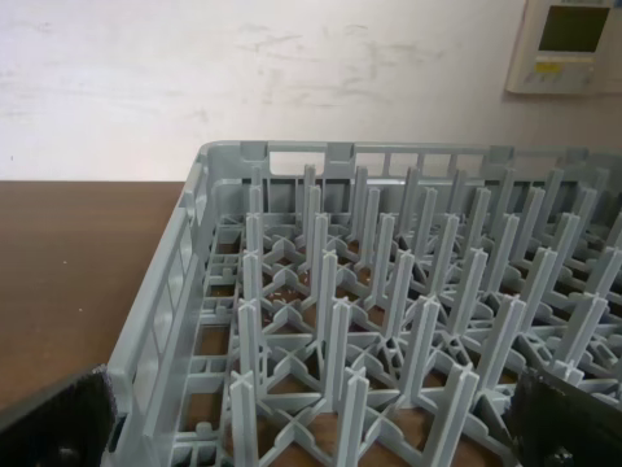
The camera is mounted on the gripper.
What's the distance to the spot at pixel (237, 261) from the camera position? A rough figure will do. around 0.41 m
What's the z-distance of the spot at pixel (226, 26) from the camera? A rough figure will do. around 0.52 m
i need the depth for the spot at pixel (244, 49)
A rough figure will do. around 0.54 m
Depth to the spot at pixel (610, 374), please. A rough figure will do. around 0.31 m
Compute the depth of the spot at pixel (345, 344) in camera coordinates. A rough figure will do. around 0.26 m
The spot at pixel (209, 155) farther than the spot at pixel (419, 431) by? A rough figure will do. around 0.16 m
